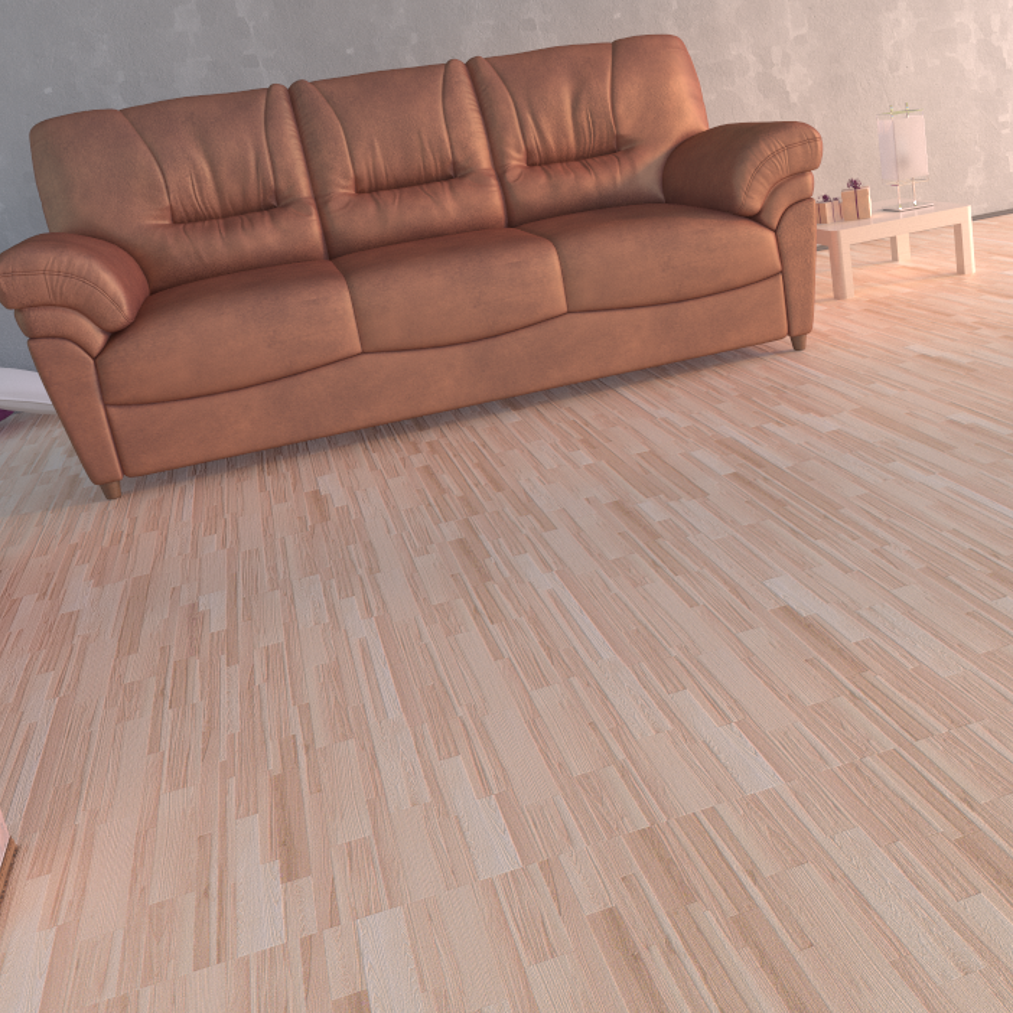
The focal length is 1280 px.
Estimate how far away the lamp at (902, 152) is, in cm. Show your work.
Edge pixels: (898, 110), (909, 211)
Real size: about 36.8 cm
Size in the image = sqrt((909 - 898)^2 + (211 - 110)^2) = 102 px
Distance = focal length * real size / size in the image = 1280 * 36.8 / 102 = 461.8 cm
